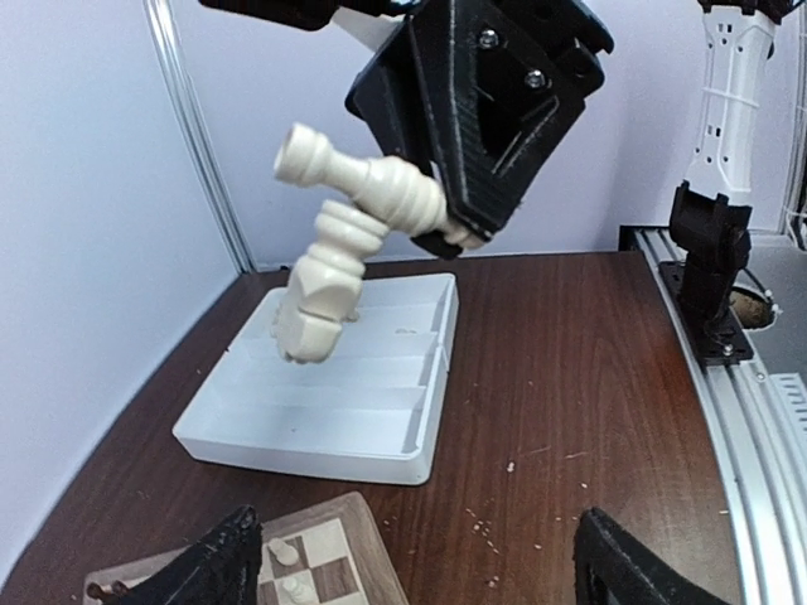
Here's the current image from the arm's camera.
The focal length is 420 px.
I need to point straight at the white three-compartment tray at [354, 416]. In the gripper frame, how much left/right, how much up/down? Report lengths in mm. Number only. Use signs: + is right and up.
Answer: (-65, -177)
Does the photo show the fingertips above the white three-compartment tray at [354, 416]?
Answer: no
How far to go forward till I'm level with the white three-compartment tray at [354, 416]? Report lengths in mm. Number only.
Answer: 272
